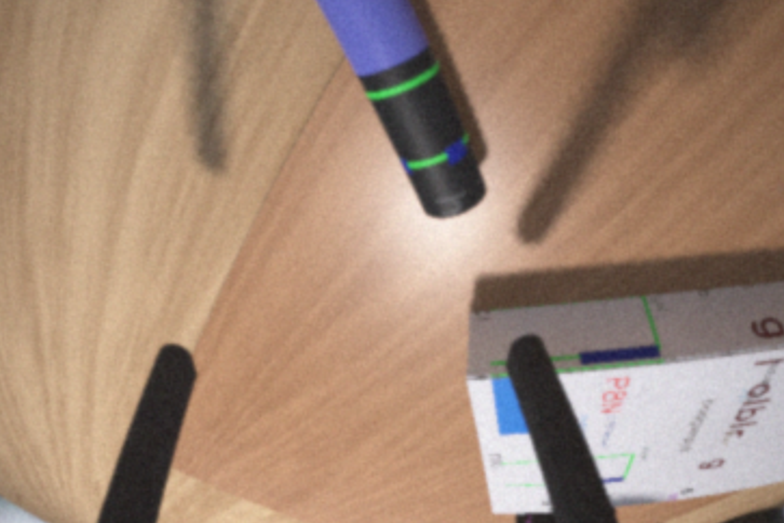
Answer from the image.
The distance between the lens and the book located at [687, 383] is 12.5 cm.
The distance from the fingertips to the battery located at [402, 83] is 7.1 cm.
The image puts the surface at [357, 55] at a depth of 9.1 cm.
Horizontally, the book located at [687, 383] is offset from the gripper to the right.
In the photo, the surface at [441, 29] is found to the right of the gripper.
